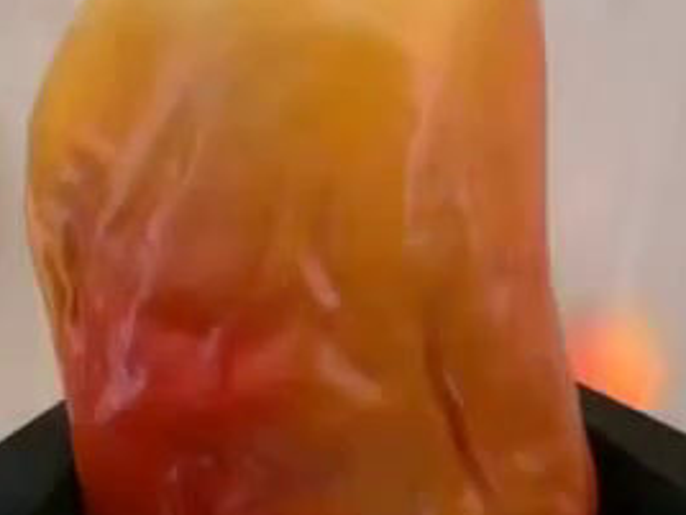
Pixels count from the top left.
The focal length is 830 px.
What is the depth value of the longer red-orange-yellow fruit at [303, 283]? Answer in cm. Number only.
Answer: 6.7
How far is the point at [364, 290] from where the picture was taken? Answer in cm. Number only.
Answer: 6.7
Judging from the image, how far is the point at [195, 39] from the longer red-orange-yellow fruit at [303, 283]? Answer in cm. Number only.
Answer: 2.2
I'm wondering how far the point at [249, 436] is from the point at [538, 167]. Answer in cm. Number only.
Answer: 3.5
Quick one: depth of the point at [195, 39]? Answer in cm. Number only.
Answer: 6.8
